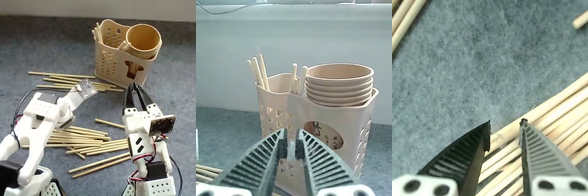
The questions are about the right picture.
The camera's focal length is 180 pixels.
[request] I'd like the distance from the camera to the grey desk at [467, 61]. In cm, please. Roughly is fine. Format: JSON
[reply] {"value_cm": 14}
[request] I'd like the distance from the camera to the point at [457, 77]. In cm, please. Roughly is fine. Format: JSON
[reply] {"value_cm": 14}
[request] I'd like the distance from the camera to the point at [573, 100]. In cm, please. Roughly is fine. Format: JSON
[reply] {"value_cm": 13}
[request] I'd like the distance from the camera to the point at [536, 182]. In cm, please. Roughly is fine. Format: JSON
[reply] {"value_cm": 7}
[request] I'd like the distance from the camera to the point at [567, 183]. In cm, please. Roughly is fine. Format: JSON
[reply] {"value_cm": 7}
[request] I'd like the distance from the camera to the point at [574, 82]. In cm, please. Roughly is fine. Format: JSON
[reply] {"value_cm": 13}
